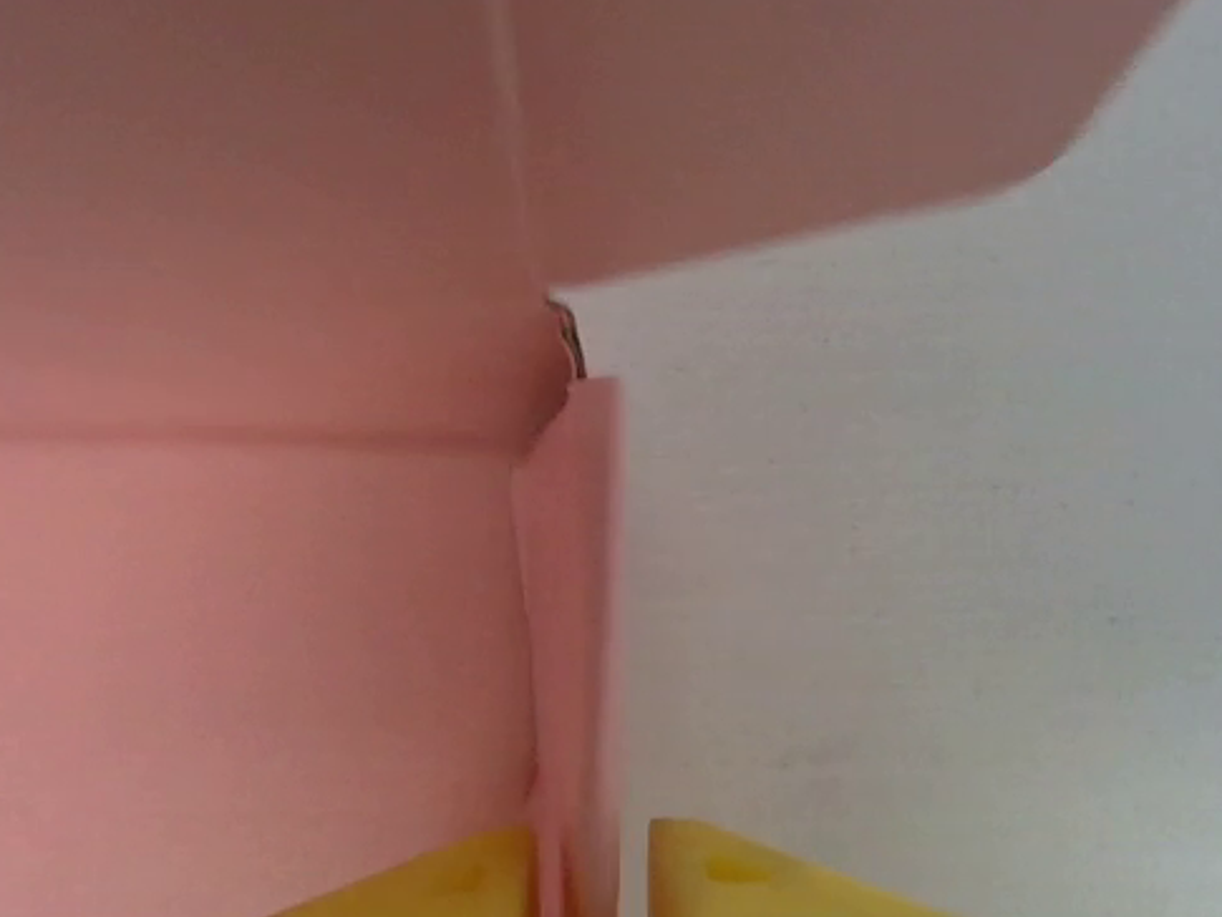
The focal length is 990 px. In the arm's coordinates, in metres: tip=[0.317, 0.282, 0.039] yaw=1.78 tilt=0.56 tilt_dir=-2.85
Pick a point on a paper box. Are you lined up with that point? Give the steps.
Paper box: pixel (142, 590)
Where the gripper would land: (588, 841)
Offset right in the picture ≈ -0.052 m
Offset up in the picture ≈ 0.026 m
Picture right, in the arm's axes = (cos(yaw), sin(yaw)) = (cos(1.78), sin(1.78)) = (-0.208, 0.978)
Picture up, in the arm's axes = (-sin(yaw), cos(yaw)) = (-0.978, -0.208)
Move = offset right × picture right + offset up × picture up = -0.052 × (-0.208, 0.978) + 0.026 × (-0.978, -0.208) = (-0.015, -0.056) m
Target = tip + move = (0.317, 0.282) + (-0.015, -0.056) = (0.302, 0.226) m
Length of the move = √((-0.015)² + (-0.056)²) = 0.058 m
Lined up (within 0.02 m)? 0.058 ≥ 0.02, so no
